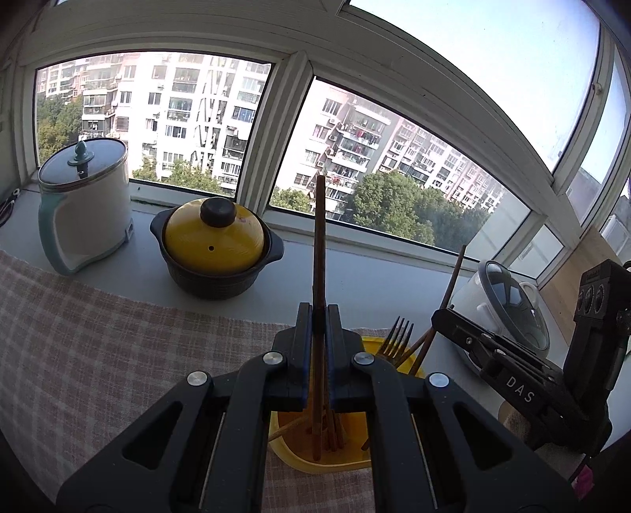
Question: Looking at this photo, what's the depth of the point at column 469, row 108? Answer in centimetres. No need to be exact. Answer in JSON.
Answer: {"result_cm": 33}

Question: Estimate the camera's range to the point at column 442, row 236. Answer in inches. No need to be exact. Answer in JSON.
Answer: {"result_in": 26}

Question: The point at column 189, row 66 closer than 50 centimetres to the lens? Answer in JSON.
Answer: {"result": true}

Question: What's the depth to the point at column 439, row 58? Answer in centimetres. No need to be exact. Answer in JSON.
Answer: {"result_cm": 31}

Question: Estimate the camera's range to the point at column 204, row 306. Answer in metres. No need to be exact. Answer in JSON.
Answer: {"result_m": 0.32}

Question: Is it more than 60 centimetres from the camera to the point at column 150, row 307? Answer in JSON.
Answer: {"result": false}

